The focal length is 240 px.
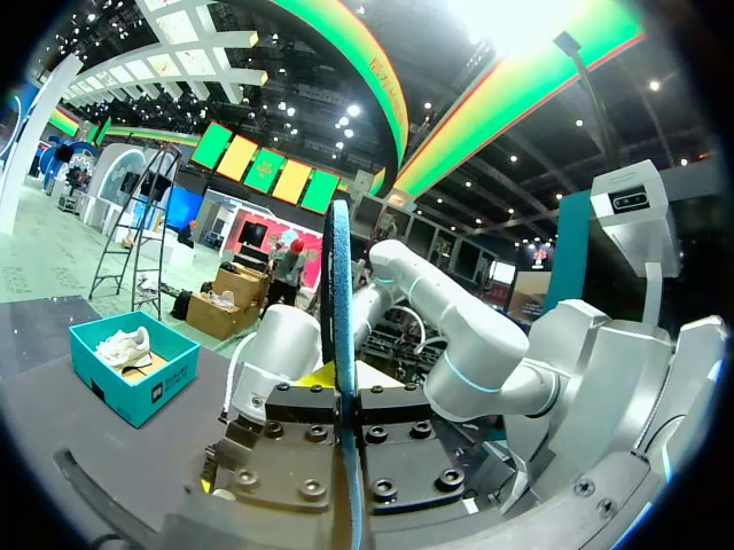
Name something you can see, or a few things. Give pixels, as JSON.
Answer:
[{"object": "insole", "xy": [340, 345]}]

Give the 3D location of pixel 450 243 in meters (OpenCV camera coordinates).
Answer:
(0.977, -0.329, 2.456)

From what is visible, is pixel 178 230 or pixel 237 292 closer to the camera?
pixel 237 292

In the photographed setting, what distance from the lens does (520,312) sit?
5591mm

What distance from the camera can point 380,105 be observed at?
3.689 metres

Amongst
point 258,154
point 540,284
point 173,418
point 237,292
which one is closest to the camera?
point 173,418

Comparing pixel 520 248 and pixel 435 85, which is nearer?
pixel 435 85

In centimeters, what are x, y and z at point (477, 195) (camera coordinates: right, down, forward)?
(337.0, -223.8, 604.1)

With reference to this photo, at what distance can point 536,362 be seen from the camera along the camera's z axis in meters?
0.347

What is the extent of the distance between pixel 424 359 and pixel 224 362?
7.378 feet

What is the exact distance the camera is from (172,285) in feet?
10.391

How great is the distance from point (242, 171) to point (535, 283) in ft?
28.818

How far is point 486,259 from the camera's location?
2491 millimetres

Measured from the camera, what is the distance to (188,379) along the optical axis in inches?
23.65

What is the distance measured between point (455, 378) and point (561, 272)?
7.328 feet

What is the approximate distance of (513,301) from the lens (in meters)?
5.857

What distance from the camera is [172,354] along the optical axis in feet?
2.100

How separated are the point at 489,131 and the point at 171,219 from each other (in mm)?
8049
